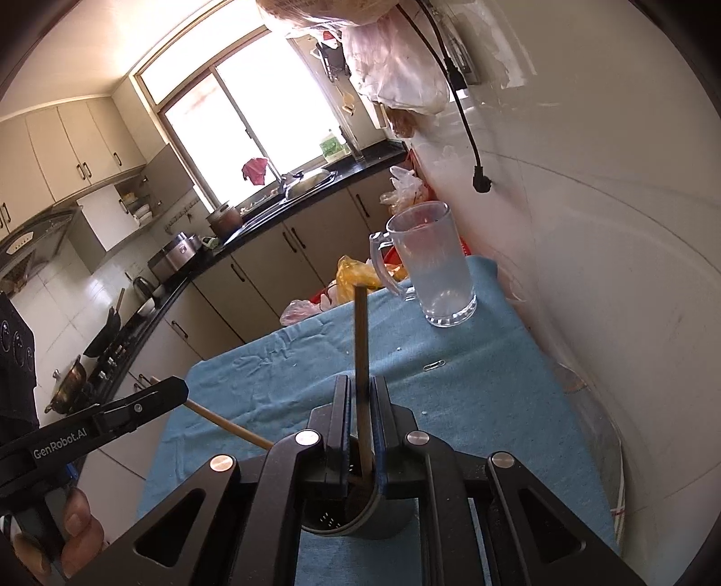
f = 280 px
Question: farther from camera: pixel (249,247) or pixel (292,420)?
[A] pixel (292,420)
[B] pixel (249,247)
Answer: B

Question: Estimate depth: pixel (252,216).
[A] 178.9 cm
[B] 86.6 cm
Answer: A

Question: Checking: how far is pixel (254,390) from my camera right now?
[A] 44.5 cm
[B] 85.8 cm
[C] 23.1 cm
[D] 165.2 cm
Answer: A

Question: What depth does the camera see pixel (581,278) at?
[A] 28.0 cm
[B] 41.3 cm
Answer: A

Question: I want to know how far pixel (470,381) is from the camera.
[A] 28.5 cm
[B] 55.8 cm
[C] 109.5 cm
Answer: A

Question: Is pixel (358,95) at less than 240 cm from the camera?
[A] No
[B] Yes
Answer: B

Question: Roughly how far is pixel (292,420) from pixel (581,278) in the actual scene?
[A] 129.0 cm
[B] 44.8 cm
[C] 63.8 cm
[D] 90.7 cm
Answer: B

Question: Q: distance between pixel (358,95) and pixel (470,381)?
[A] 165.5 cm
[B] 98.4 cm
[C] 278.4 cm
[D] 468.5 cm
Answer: A

